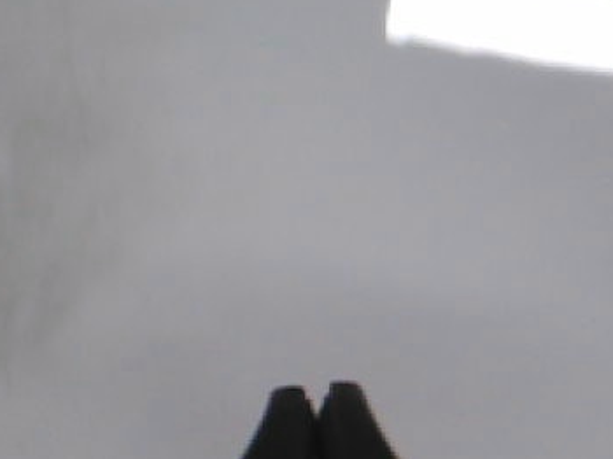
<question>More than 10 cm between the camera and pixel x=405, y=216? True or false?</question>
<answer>True.</answer>
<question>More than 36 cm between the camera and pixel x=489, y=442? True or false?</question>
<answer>False.</answer>
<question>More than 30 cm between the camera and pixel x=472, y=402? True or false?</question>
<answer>False.</answer>
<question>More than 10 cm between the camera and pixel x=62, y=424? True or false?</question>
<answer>True.</answer>
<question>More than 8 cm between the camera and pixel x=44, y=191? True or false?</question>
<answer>True.</answer>
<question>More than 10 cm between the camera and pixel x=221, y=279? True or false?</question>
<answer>True.</answer>
